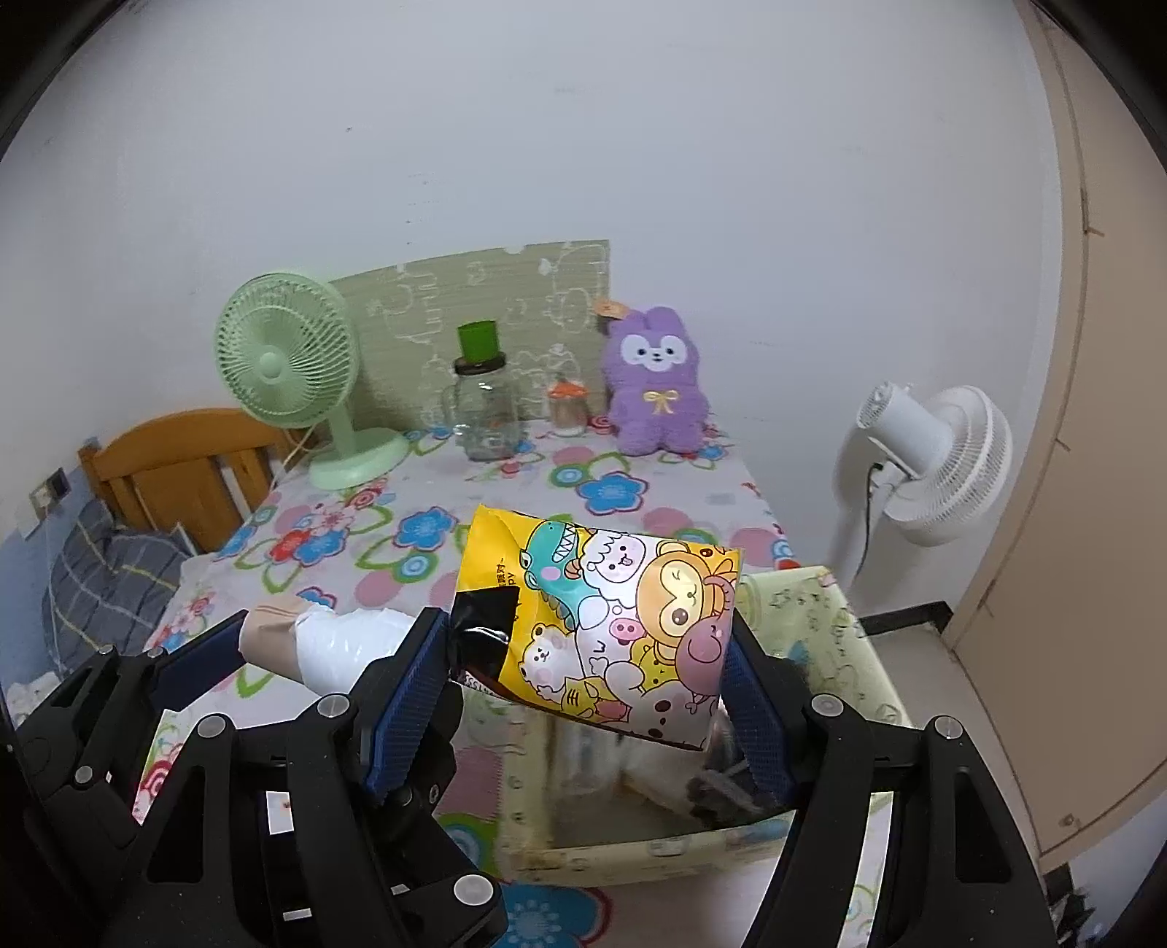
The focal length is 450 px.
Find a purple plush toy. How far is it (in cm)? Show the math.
Pixel: (650, 354)
Edges: (610, 387), (696, 377)
Size in the image = sqrt((696 - 610)^2 + (387 - 377)^2) = 87 px
Physical size ≈ 12.0 cm
Depth = focal length * physical size / size in the image = 450 * 12.0 / 87 = 62.1 cm
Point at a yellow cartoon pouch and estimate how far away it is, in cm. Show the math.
Pixel: (621, 620)
Edges: (571, 717), (609, 530)
Size in the image = sqrt((609 - 571)^2 + (717 - 530)^2) = 191 px
Physical size ≈ 4.6 cm
Depth = focal length * physical size / size in the image = 450 * 4.6 / 191 = 10.8 cm
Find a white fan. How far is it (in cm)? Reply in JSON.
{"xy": [950, 445], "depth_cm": 52.7}
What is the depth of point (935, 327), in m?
0.610
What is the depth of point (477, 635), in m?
0.110
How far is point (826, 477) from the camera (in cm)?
79.5
